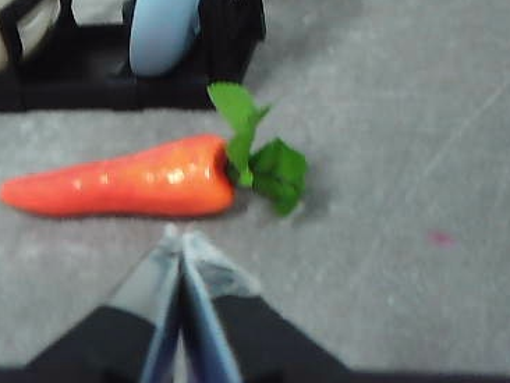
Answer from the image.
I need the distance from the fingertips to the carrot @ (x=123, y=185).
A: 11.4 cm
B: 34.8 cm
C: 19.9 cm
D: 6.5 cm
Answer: C
